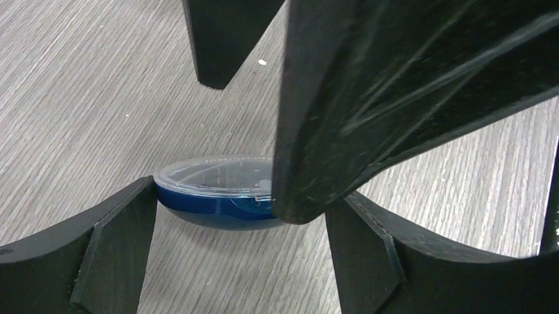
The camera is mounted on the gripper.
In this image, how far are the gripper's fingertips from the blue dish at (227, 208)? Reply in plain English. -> The distance from the fingertips to the blue dish at (227, 208) is 1.2in.
